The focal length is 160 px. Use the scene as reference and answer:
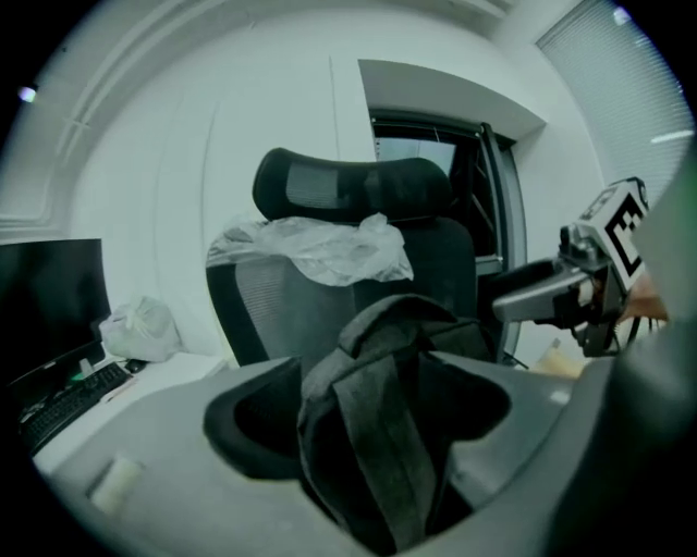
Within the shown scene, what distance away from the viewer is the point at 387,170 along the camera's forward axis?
29.3cm

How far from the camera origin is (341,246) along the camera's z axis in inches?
9.79

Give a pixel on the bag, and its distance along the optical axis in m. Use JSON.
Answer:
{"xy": [381, 370], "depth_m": 0.134}

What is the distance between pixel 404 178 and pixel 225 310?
1.245ft

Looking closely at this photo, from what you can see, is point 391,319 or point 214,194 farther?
point 214,194

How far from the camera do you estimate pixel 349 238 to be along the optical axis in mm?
258

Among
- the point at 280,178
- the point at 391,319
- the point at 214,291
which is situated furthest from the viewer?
the point at 280,178

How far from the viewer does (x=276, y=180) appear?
207 mm

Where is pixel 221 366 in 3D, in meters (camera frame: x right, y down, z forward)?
(-0.418, 0.284, 0.401)

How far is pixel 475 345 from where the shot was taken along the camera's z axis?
6.18 inches

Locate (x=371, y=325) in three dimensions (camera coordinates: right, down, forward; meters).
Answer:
(0.017, 0.045, 0.146)

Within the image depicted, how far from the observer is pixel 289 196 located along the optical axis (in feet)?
0.739

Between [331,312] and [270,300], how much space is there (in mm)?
92

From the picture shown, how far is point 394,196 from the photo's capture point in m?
0.288

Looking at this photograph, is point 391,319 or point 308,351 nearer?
point 391,319

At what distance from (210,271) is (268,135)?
18.08 inches

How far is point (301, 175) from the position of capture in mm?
238

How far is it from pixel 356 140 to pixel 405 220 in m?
0.295
